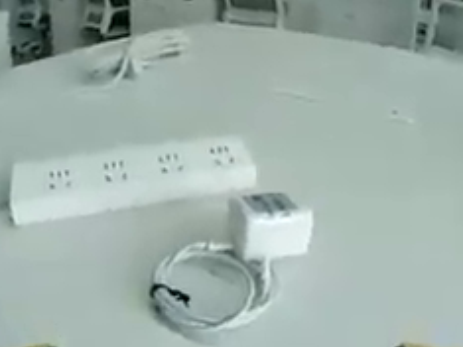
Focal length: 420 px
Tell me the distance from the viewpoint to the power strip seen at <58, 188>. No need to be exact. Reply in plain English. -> The distance from the camera to the power strip seen at <58, 188> is 30 centimetres.
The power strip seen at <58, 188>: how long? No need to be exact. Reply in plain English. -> Judging from the image, the power strip seen at <58, 188> is about 20 centimetres long.
